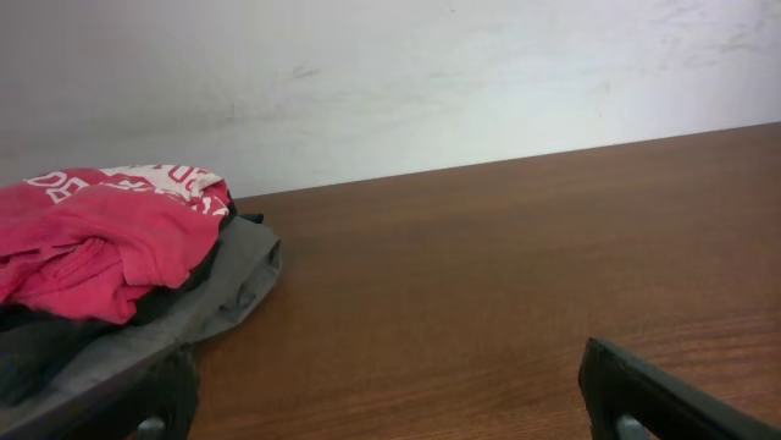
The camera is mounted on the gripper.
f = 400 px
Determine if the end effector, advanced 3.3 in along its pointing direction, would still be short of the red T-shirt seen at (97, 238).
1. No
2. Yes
2.
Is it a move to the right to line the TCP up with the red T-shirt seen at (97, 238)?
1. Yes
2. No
2.
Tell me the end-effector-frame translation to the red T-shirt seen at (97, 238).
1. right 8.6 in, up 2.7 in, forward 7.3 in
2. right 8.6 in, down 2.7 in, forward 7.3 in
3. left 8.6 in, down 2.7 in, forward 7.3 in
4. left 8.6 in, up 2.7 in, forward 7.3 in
3.
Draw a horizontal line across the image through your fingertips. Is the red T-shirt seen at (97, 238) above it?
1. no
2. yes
2.
